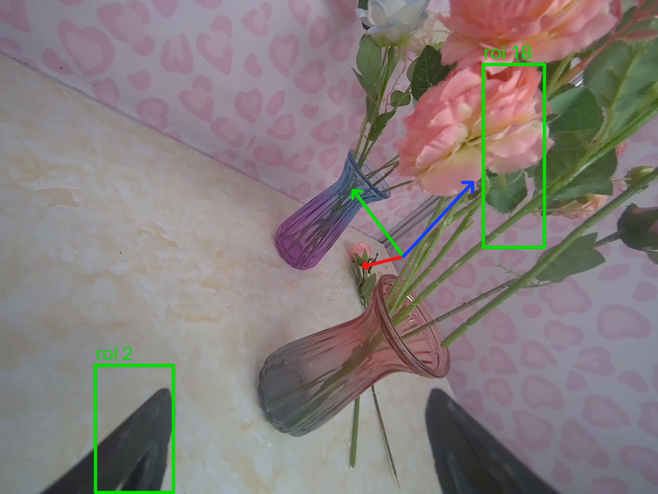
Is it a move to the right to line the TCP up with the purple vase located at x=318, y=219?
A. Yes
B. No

A.

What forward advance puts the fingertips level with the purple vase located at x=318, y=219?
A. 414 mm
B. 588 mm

A.

